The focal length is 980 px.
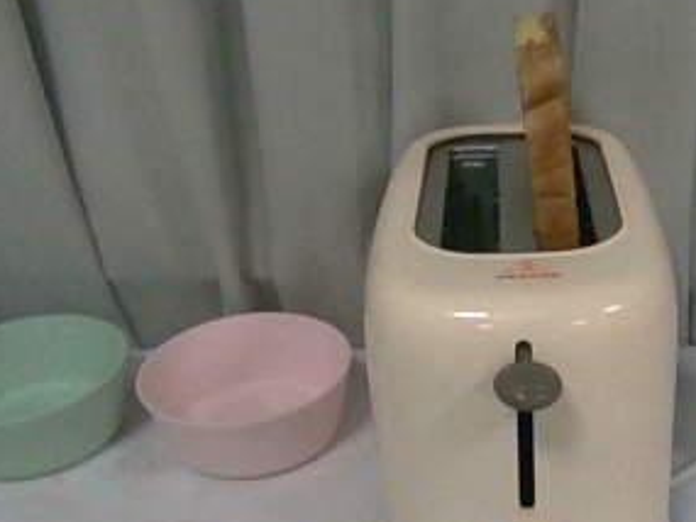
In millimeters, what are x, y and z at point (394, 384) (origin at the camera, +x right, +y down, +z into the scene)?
(19, 49, 387)

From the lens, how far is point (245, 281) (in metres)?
0.62

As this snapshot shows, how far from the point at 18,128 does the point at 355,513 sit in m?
0.29

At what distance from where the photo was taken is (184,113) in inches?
22.21

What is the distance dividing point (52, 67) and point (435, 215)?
259 mm

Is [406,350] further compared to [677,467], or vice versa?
[677,467]

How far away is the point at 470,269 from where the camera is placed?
0.39m

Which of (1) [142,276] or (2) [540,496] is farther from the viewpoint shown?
(1) [142,276]

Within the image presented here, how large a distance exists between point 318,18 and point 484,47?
90 millimetres

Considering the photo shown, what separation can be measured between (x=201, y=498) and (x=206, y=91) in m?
0.22

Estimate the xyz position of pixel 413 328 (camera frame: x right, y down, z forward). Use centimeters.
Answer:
(2.6, 2.6, 37.2)

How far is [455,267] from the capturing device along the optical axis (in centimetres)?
38.9

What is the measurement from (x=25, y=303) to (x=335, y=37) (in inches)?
10.77

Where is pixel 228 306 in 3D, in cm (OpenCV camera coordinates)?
(-7.3, 2.9, 62.8)

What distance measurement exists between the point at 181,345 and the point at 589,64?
286 millimetres

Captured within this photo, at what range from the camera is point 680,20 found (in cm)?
48.7

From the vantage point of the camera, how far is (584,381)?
362 mm

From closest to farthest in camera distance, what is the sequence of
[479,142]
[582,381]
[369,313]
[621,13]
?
[582,381]
[369,313]
[621,13]
[479,142]

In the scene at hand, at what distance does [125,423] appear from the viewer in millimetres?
598

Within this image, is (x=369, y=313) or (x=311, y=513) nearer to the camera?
(x=369, y=313)

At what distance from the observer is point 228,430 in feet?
1.67

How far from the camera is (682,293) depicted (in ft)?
1.91

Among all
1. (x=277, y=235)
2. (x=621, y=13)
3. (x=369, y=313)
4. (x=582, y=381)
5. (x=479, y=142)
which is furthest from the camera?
(x=277, y=235)
